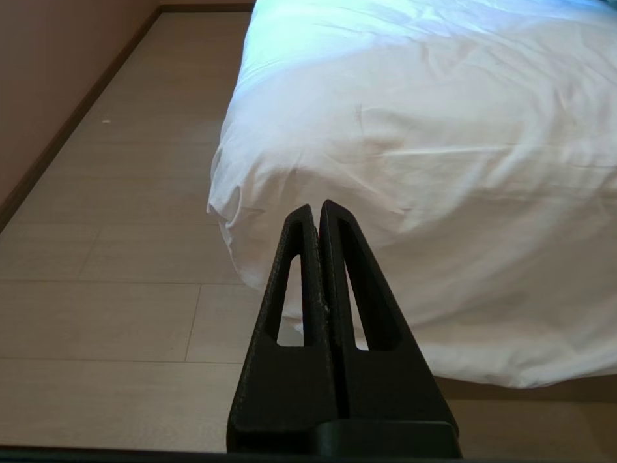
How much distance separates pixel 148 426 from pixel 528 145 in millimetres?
724

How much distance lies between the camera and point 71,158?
4.217 ft

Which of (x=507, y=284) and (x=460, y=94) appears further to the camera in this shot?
(x=507, y=284)

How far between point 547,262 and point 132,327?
766 millimetres

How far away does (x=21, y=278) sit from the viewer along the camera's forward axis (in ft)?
3.12

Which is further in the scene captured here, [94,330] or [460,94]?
[94,330]

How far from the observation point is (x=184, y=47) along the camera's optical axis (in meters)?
1.89

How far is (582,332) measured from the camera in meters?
0.49

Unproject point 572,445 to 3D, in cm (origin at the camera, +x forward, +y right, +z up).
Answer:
(75.0, 45.3, -36.8)

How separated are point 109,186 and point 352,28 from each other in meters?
0.93

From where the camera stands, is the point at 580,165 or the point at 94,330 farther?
the point at 94,330

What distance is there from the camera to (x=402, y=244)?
1.350 feet

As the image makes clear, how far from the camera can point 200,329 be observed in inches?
34.12

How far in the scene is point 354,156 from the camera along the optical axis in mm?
383

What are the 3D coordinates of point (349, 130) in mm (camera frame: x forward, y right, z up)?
(388, 36, 92)

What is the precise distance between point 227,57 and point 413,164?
1.64 meters

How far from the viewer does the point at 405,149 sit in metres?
0.39
